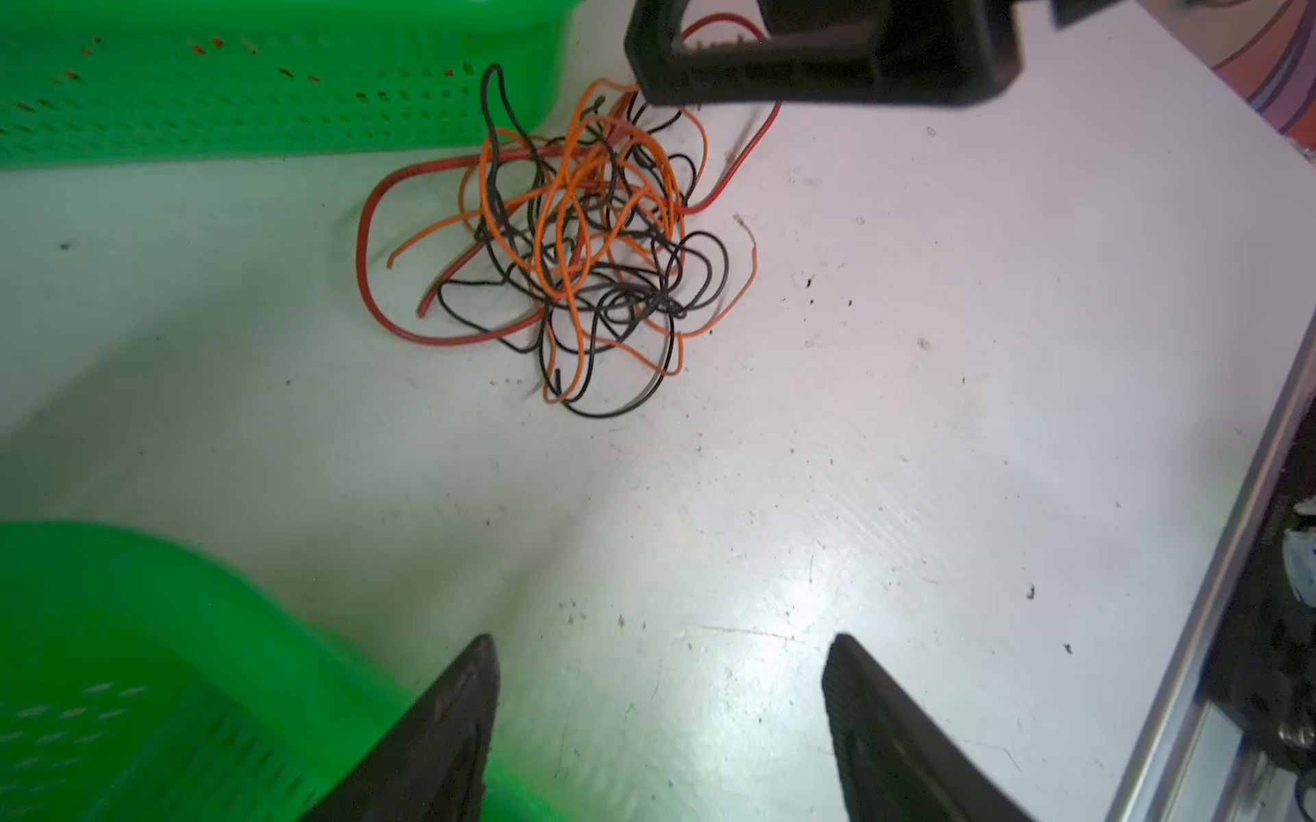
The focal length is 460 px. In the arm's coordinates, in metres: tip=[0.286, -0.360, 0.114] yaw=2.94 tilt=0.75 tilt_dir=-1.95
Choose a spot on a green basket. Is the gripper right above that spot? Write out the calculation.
Green basket: at (130, 78)
Where the gripper would land: (618, 603)
Error right in the picture ~ -0.168 m
Error up in the picture ~ 0.161 m
Picture right, in the arm's axes = (cos(yaw), sin(yaw)) = (cos(2.94), sin(2.94)) = (-0.980, 0.200)
Picture up, in the arm's axes = (-sin(yaw), cos(yaw)) = (-0.200, -0.980)
Move = error right * picture right + error up * picture up = -0.168 * (-0.980, 0.200) + 0.161 * (-0.200, -0.980) = (0.132, -0.191) m
Goal = tip + move = (0.286, -0.360) + (0.132, -0.191) = (0.418, -0.551) m
Distance to move = sqrt(0.132**2 + (-0.191)**2) = 0.232 m
Lined up (within 0.02 m)? 0.232 >= 0.02, so no
